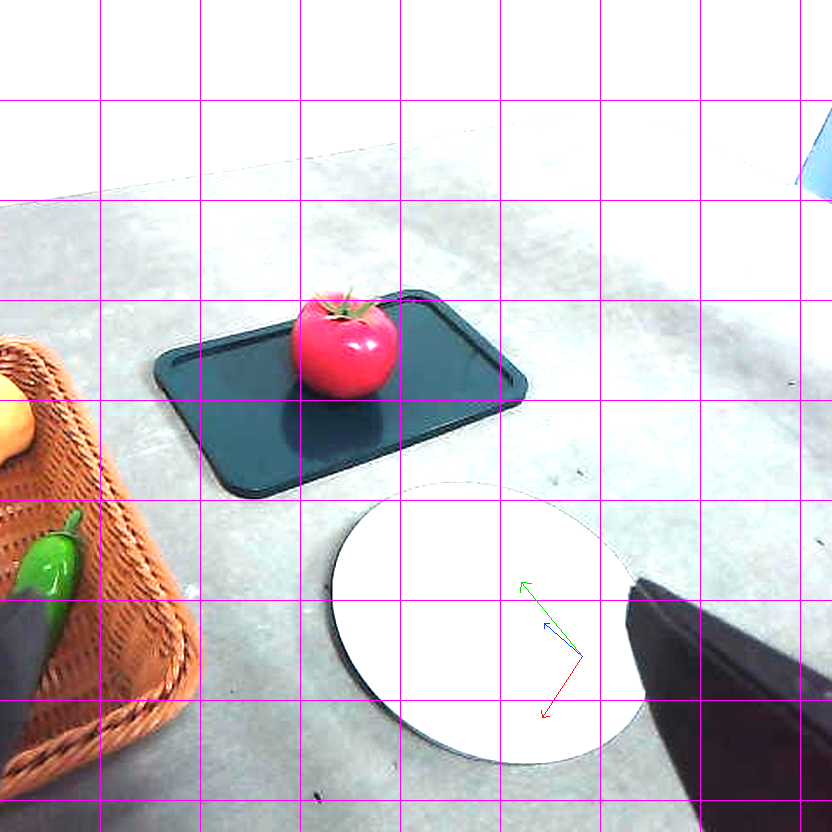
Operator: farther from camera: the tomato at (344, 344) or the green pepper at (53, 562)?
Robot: tomato
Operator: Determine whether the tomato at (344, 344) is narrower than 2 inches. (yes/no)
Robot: no
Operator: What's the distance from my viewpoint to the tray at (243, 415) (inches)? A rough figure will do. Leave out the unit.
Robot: 23
